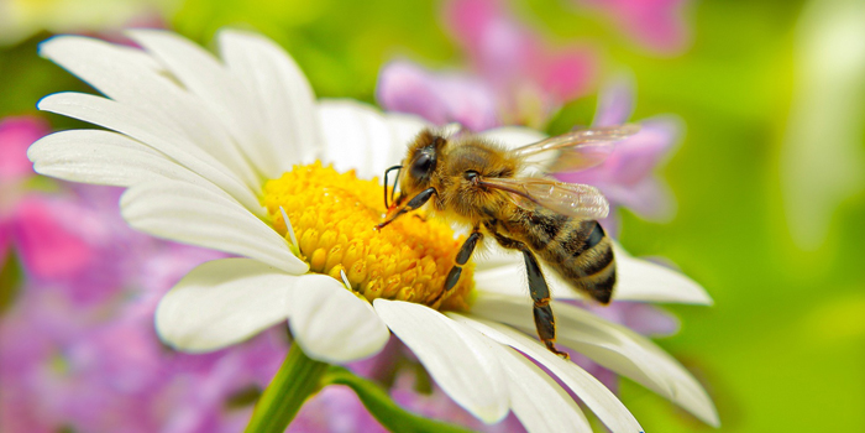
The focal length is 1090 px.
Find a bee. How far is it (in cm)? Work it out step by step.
Pixel: (518, 207)
Edges: (407, 157), (612, 249)
Span in the image = √((612 − 407)² + (249 − 157)²) = 225 px
True span ≈ 1.4 cm
Depth = focal length × true span / span in the image = 1090 × 1.4 / 225 = 6.8 cm
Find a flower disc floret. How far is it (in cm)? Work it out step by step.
Pixel: (357, 241)
Edges: (266, 184), (468, 293)
Span in the image = √((468 − 266)² + (293 − 184)²) = 230 px
True span ≈ 1.3 cm
Depth = focal length × true span / span in the image = 1090 × 1.3 / 230 = 6.2 cm
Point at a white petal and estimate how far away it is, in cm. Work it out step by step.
Pixel: (608, 349)
Edges: (482, 292), (717, 413)
Span in the image = √((717 − 482)² + (413 − 292)²) = 264 px
True span ≈ 1.5 cm
Depth = focal length × true span / span in the image = 1090 × 1.5 / 264 = 6.2 cm
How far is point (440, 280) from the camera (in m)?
0.064
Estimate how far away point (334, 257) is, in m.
0.060
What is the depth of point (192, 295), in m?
0.051
